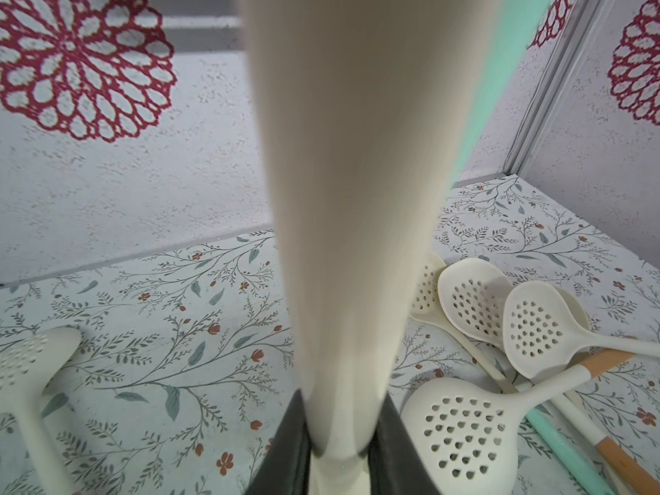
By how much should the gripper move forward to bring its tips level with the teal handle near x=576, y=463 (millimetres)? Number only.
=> 90
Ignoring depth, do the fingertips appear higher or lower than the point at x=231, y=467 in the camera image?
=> Higher.
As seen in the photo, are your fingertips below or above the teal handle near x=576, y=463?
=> Above.
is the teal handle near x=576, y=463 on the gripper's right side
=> Yes.
